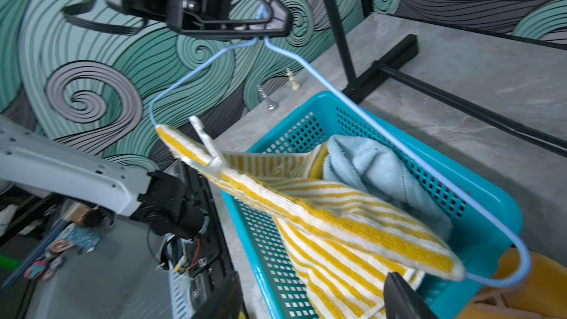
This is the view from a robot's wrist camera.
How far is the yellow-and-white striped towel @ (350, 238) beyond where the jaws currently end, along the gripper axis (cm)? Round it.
Looking down the gripper's axis, the fingertips are behind the yellow-and-white striped towel @ (350, 238) by 6 centimetres.

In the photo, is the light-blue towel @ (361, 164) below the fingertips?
No.

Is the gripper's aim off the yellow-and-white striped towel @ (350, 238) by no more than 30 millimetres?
no

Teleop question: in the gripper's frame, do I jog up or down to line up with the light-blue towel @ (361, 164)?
To aim directly at the light-blue towel @ (361, 164), the end effector must shift, in its own frame, down.

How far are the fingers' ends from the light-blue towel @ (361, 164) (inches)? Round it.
The light-blue towel @ (361, 164) sits 9 inches from the gripper's fingertips.

